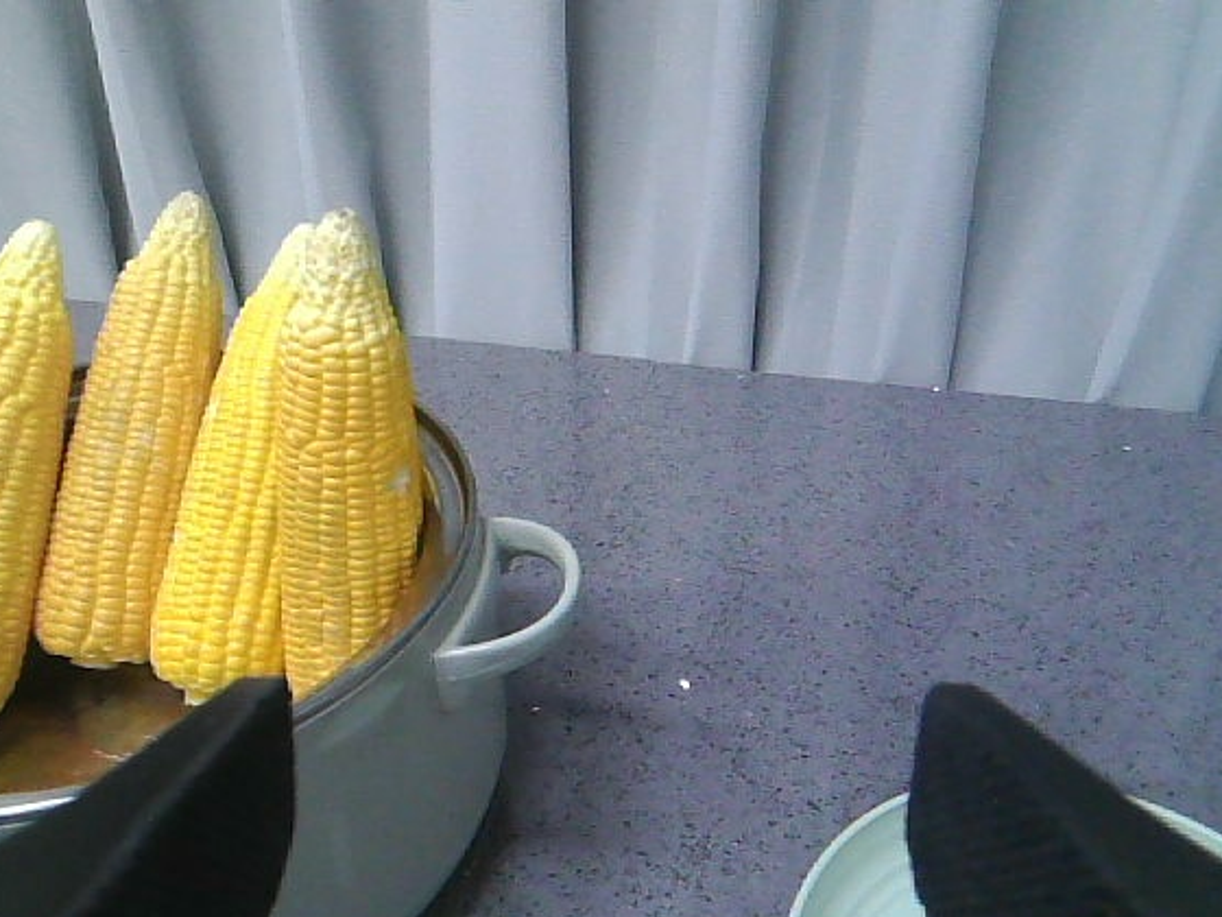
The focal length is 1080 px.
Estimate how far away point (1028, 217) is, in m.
0.663
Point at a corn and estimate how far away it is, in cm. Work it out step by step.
Position in the image: (160, 337)
Edges: (82, 662), (192, 194)
Span in pixels = sqrt((192 - 82)^2 + (662 - 194)^2) = 481 px
Actual span: about 17.9 cm
Distance from the camera = focal length * actual span / span in pixels = 1080 * 17.9 / 481 = 40.2 cm
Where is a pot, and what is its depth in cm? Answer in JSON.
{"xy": [402, 736], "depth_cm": 31.5}
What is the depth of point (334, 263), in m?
0.324
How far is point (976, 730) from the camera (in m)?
0.104
